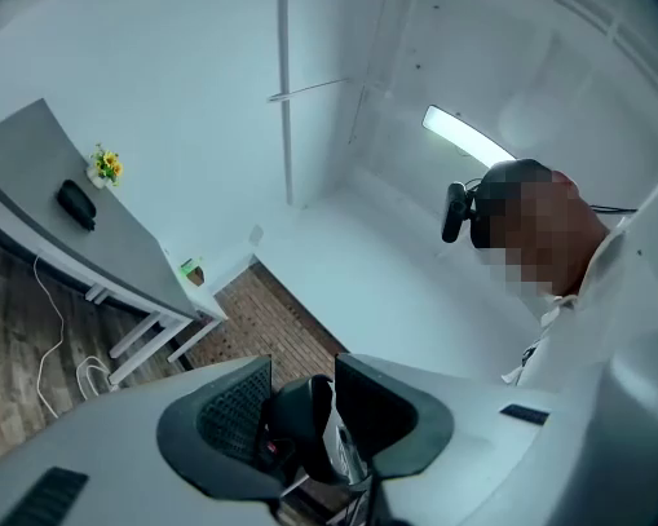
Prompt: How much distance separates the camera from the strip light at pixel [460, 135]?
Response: The estimated depth of the strip light at pixel [460, 135] from the camera is 1.16 metres.

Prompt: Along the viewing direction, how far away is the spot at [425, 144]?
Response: From the look of it, the spot at [425, 144] is 1.69 metres from the camera.

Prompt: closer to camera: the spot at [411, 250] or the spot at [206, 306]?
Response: Between the spot at [206, 306] and the spot at [411, 250], the nearer to the camera turns out to be the spot at [206, 306].

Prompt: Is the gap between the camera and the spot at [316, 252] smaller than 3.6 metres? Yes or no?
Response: Yes

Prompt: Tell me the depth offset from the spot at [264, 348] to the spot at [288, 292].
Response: Seen from the camera, the spot at [288, 292] lies further off than the spot at [264, 348] by about 0.29 metres.

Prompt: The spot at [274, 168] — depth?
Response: In camera coordinates, the spot at [274, 168] has a depth of 1.67 metres.

